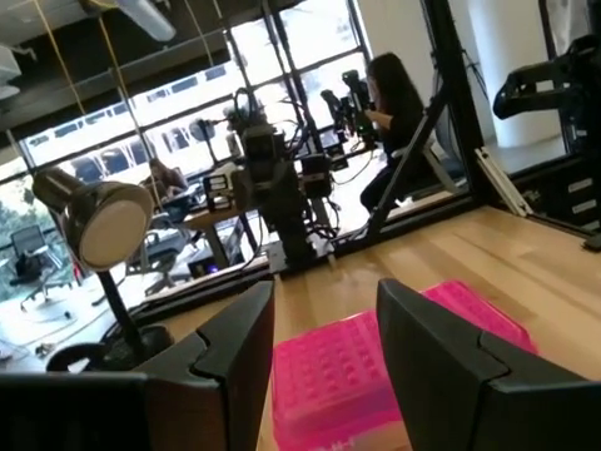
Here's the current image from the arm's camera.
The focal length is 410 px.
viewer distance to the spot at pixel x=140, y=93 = 433.2cm
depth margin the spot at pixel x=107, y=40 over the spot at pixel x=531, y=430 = 415.3cm
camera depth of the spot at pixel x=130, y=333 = 65.9cm
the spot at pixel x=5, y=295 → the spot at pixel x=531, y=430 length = 565.1cm
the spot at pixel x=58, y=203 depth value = 52.5cm
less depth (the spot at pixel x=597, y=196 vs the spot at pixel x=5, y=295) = the spot at pixel x=597, y=196
